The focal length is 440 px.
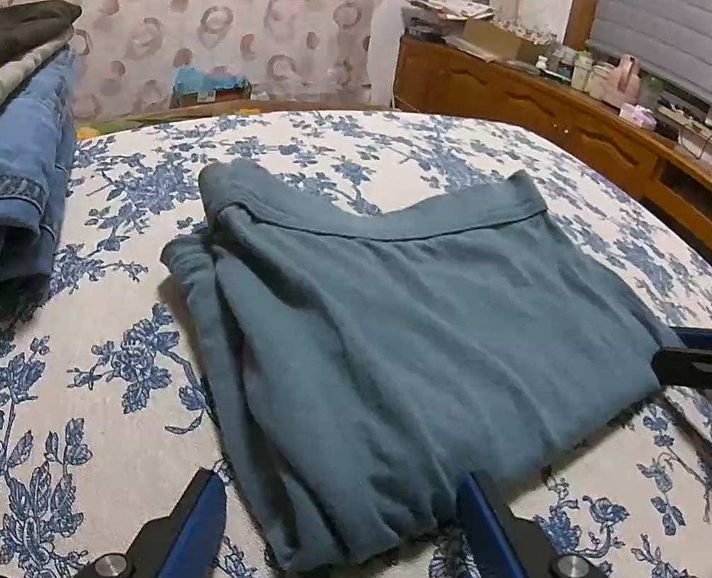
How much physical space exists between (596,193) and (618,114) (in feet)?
4.188

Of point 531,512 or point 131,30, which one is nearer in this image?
point 531,512

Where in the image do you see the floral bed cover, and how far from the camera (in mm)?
(32, 464), 102 mm

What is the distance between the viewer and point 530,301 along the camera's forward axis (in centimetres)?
18.3

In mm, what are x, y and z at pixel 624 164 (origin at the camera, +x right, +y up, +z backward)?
(849, 438, -1184)

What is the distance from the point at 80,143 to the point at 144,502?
32.6 cm

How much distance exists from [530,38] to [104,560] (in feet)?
6.773

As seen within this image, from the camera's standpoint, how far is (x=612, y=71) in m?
1.365

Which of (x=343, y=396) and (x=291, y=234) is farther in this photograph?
(x=291, y=234)

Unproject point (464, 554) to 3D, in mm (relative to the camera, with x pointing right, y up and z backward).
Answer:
(31, -73, -104)

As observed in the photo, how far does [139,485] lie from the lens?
4.17 inches

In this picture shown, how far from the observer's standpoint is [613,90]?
137.3cm

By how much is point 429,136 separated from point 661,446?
0.320m

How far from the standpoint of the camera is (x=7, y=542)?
0.264 feet

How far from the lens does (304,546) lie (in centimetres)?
9.1

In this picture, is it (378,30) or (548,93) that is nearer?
(548,93)

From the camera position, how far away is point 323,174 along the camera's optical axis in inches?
11.04

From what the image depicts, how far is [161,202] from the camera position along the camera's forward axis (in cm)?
23.2

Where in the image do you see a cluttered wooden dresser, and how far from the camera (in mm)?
(601,109), 1263 mm
